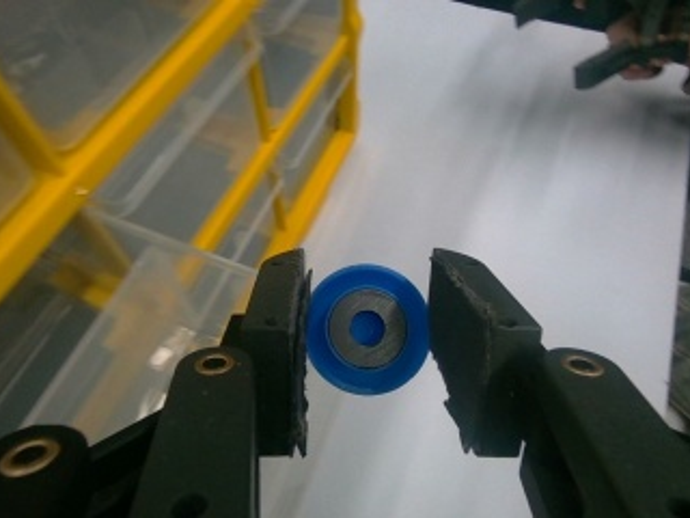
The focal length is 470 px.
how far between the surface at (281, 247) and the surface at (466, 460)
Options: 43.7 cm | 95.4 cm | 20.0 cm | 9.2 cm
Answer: 20.0 cm
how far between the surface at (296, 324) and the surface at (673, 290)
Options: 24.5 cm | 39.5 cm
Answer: 39.5 cm
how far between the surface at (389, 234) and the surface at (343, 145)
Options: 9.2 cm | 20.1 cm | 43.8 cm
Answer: 9.2 cm
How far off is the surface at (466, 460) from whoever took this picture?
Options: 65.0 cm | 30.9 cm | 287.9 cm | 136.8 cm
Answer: 30.9 cm
